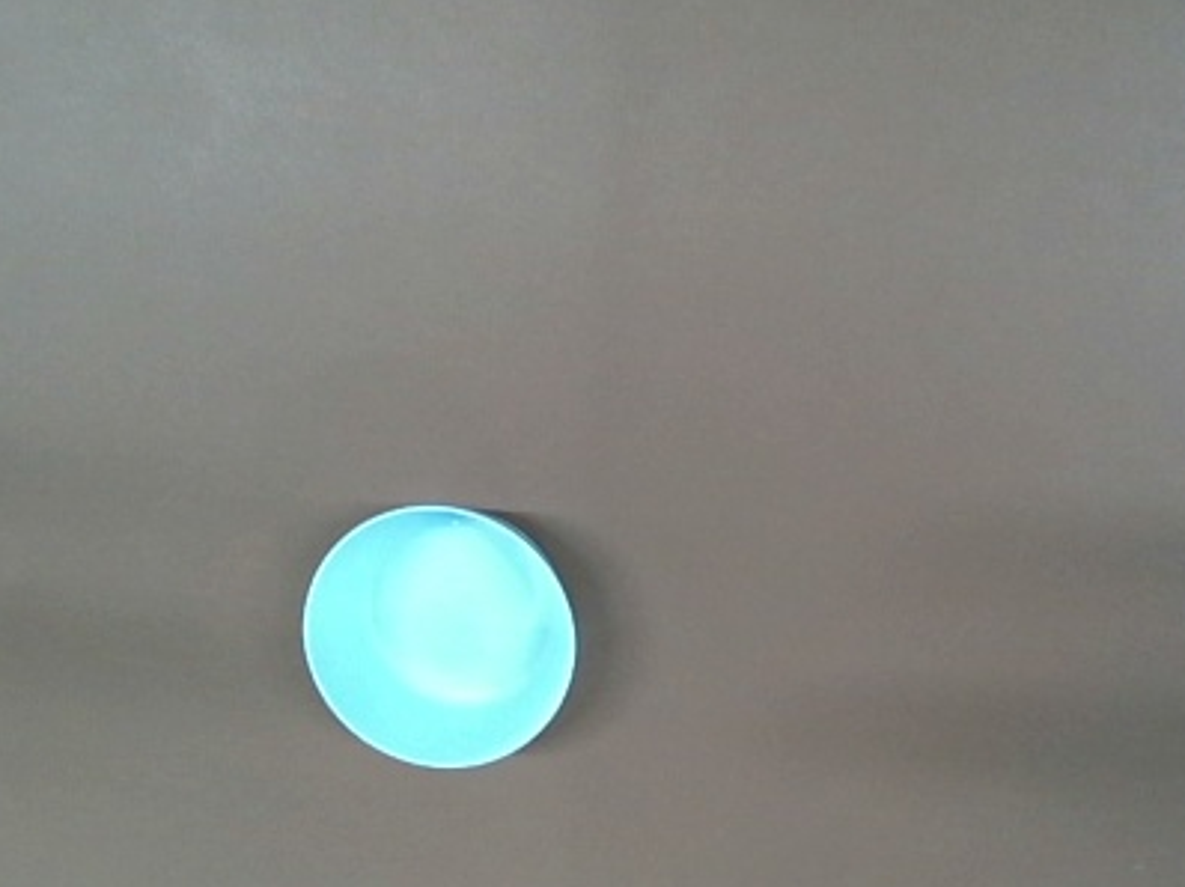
Question: Would you mind estimating how wide the light blue bowl is?
Answer: ~12.0 cm

Question: Depth reading at the light blue bowl?
Answer: ~53.8 cm

